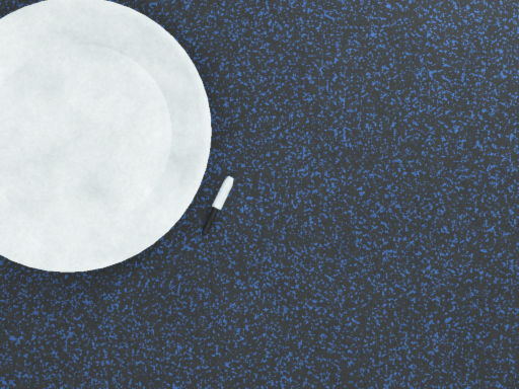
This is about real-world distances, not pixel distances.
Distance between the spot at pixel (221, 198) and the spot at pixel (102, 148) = 13.3 cm
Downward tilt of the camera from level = 85 degrees
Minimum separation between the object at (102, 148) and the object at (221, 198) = 2.4 cm
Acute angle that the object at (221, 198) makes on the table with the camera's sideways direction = 65 degrees
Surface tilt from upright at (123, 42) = 66 degrees
